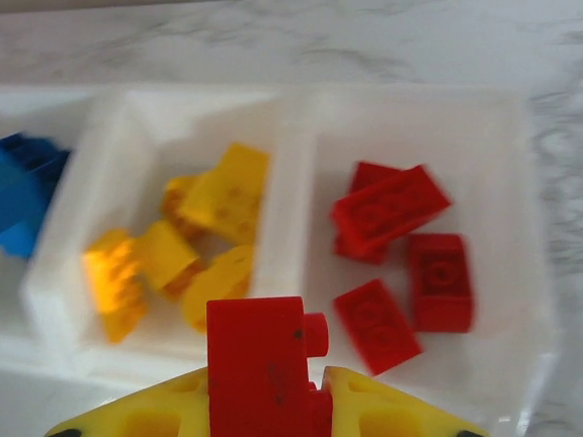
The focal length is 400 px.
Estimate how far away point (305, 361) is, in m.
0.075
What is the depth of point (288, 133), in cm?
22.1
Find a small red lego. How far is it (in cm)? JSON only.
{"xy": [386, 209], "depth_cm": 23.0}
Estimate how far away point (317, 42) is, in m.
0.355
